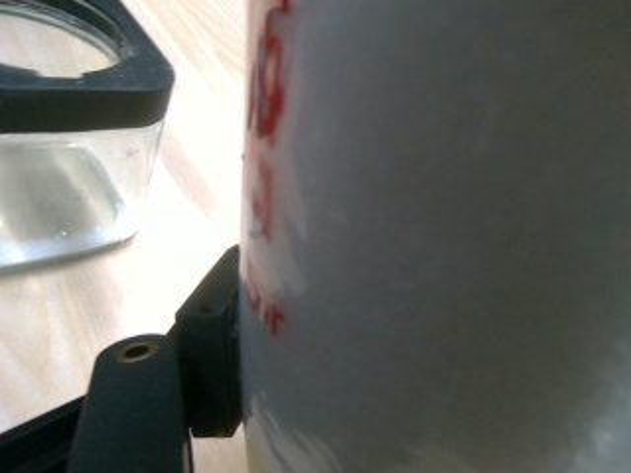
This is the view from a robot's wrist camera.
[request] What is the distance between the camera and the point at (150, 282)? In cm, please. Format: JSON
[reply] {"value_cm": 18.9}
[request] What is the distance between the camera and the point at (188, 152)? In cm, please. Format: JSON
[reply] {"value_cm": 25.1}
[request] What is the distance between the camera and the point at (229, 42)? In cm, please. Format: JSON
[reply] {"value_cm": 35.4}
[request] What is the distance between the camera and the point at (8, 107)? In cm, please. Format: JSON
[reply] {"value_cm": 11.8}
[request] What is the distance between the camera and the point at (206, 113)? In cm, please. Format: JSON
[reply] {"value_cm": 28.1}
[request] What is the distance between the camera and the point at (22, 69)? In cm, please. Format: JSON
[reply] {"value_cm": 11.9}
